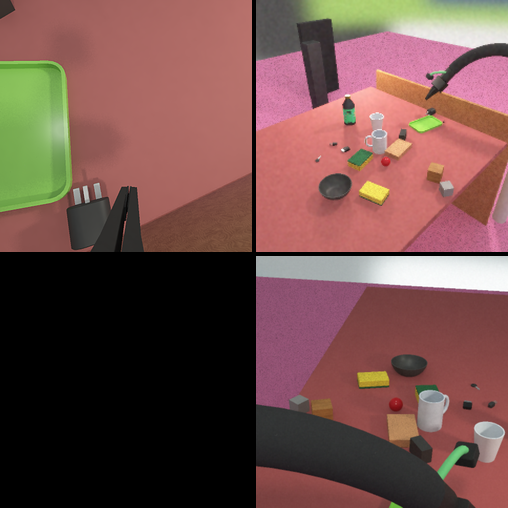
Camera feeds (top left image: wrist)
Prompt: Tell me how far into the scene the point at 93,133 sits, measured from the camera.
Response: 23.8 cm

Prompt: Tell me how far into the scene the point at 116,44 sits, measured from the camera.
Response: 28.4 cm

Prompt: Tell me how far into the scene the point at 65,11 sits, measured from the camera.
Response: 29.1 cm

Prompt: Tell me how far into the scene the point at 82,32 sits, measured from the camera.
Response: 28.3 cm

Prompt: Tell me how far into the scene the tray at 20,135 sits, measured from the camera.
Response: 22.5 cm

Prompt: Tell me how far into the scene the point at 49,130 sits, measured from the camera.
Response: 23.0 cm

